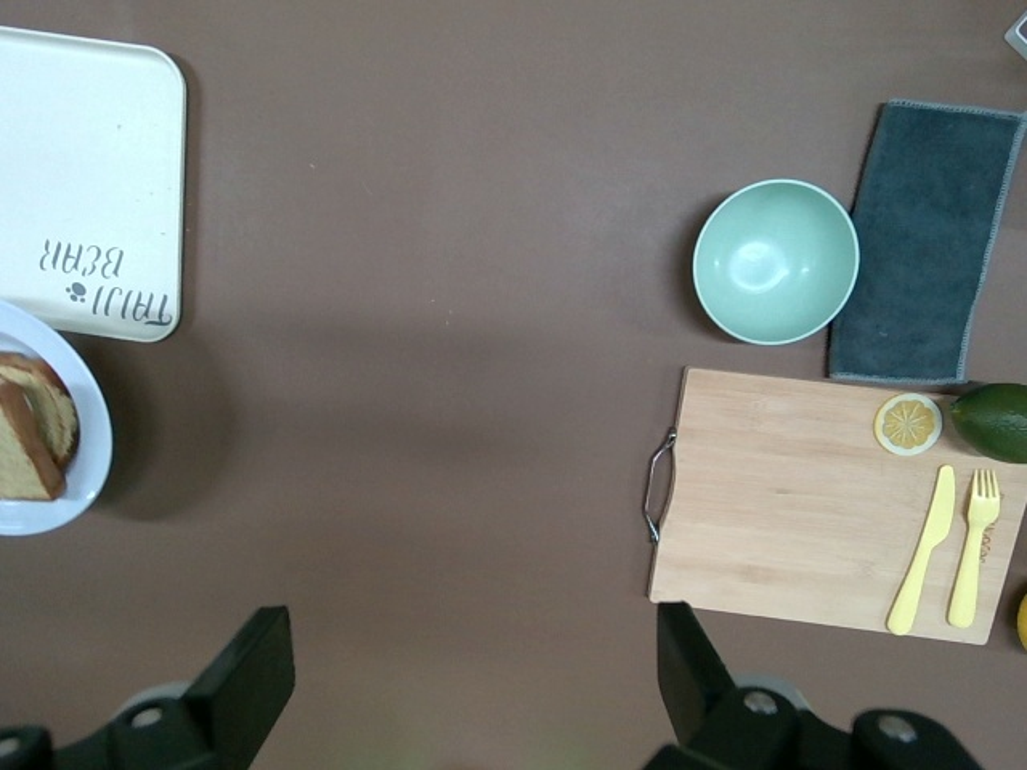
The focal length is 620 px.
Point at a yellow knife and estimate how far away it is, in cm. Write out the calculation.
Position in the image: (939, 517)
Edges: (897, 634), (953, 472)
Span in pixels = √((953 - 897)² + (634 - 472)²) = 171 px
Physical span ≈ 16.7 cm
Distance from the camera = focal length × physical span / span in pixels = 620 × 16.7 / 171 = 60.5 cm
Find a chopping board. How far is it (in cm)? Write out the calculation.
Position in the image: (793, 522)
Edges: (827, 625), (858, 386)
Span in pixels = √((858 - 827)² + (625 - 386)²) = 241 px
Physical span ≈ 23.7 cm
Distance from the camera = focal length × physical span / span in pixels = 620 × 23.7 / 241 = 61.0 cm
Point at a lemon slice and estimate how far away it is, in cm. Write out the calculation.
Position in the image: (907, 421)
Edges: (873, 425), (941, 425)
Span in pixels = 941 - 873 = 68 px
Physical span ≈ 5.9 cm
Distance from the camera = focal length × physical span / span in pixels = 620 × 5.9 / 68 = 53.8 cm
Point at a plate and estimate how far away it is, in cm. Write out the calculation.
Position in the image: (90, 108)
Edges: (93, 40), (93, 334)
Span in pixels = 334 - 40 = 294 px
Physical span ≈ 26.7 cm
Distance from the camera = focal length × physical span / span in pixels = 620 × 26.7 / 294 = 56.3 cm
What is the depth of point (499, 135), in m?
0.55
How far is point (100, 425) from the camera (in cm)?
55.6
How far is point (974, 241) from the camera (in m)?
0.54
